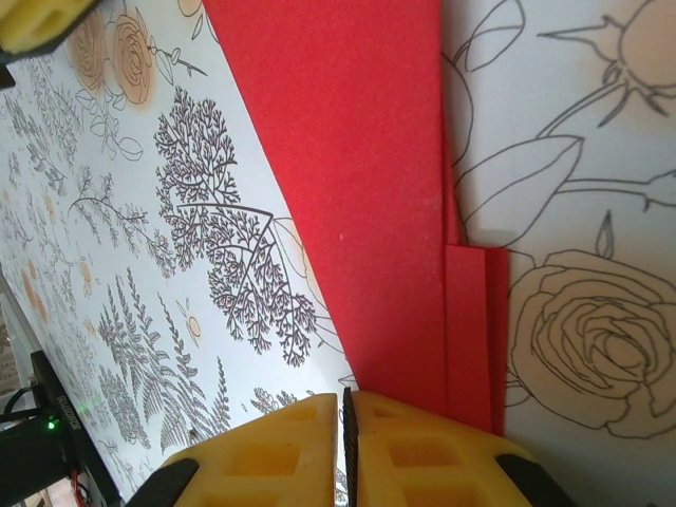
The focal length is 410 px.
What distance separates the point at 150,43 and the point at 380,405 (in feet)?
0.389

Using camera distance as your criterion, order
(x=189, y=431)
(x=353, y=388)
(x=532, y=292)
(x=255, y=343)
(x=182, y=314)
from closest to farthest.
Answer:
(x=532, y=292) < (x=353, y=388) < (x=255, y=343) < (x=182, y=314) < (x=189, y=431)

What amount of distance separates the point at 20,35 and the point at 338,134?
92 mm

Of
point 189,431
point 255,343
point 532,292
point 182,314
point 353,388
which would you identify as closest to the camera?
point 532,292

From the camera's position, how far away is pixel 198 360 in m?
0.151

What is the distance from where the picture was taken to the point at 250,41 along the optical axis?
0.088 metres

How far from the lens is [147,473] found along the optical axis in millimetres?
247

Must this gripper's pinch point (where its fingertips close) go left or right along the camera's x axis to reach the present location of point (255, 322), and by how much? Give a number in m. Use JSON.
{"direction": "left", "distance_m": 0.026}

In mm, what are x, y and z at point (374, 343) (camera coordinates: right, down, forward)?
(7, 18, 84)

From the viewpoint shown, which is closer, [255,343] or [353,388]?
[353,388]

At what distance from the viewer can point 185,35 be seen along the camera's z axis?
0.351 feet

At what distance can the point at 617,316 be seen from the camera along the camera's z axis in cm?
5.4

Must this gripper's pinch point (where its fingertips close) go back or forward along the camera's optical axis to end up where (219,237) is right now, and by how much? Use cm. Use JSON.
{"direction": "forward", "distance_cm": 2.6}

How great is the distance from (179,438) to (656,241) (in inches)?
7.83

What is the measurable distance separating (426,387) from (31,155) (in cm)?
28.9

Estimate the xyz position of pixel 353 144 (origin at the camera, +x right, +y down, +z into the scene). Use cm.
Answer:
(0.2, -2.0, 7.6)

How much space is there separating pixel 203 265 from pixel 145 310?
0.066 metres

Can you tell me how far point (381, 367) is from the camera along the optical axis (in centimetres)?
8.4

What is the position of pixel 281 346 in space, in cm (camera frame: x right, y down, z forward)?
(-1.6, 2.5, 11.1)

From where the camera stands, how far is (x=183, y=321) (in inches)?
5.98

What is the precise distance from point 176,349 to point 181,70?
104 mm

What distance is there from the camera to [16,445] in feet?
1.134

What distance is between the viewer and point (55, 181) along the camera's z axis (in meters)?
0.230

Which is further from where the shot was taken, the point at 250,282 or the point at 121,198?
the point at 121,198

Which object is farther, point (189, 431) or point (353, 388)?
point (189, 431)

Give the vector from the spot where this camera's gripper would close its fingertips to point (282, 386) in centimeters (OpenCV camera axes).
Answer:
(-1.8, 0.1, 2.2)

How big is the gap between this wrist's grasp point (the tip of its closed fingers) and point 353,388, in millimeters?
5
